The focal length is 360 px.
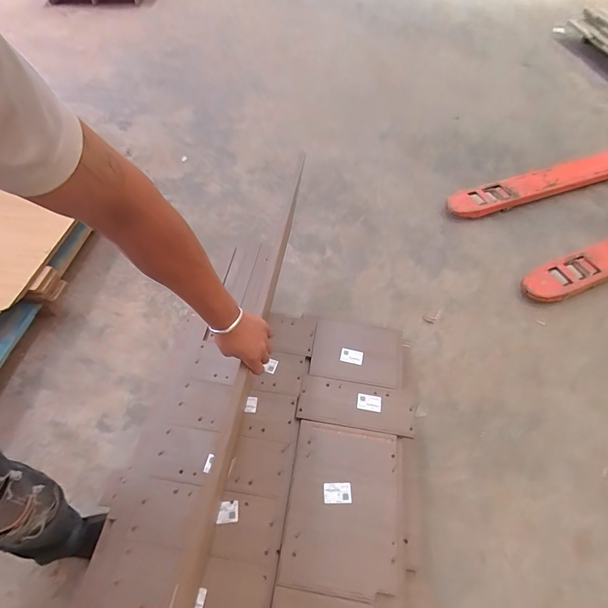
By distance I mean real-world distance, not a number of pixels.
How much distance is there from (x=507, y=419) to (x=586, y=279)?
0.82 metres

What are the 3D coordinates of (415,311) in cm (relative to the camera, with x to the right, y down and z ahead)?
(45.4, 3.2, 145.6)

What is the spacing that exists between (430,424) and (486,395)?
10.29 inches

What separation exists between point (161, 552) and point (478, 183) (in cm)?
194.2

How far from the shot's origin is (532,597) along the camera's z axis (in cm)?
87.9

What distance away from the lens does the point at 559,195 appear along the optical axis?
1845 mm

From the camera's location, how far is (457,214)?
5.733 feet

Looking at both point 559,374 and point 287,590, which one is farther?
point 559,374

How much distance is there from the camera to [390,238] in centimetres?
169.5

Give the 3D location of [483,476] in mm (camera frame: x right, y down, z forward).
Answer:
(526, 505, 1047)

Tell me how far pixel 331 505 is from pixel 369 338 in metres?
0.45

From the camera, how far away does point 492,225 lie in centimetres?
174.8

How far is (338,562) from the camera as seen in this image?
71.8 cm

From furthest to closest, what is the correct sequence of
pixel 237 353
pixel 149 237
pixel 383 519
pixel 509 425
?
pixel 509 425 > pixel 383 519 > pixel 237 353 > pixel 149 237

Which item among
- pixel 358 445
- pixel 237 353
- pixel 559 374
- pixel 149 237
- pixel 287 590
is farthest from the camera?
pixel 559 374

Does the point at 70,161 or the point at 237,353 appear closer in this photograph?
the point at 70,161

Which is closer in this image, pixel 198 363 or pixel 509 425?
pixel 198 363

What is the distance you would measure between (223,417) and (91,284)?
2.939 feet

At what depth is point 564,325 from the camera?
1399 mm

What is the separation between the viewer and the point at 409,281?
1609 mm

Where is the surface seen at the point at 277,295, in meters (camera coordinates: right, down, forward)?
(-0.111, -0.036, 1.517)

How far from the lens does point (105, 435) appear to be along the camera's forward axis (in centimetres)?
109.1

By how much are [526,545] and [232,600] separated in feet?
2.55
